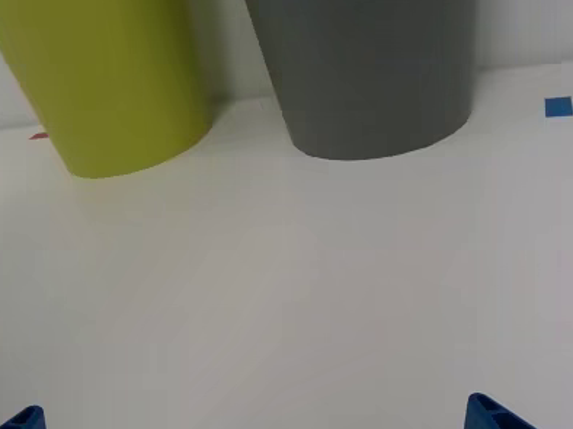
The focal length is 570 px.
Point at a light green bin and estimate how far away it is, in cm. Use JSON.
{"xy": [93, 25], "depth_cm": 46.5}
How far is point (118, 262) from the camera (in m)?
0.411
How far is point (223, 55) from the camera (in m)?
0.626
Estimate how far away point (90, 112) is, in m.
0.510
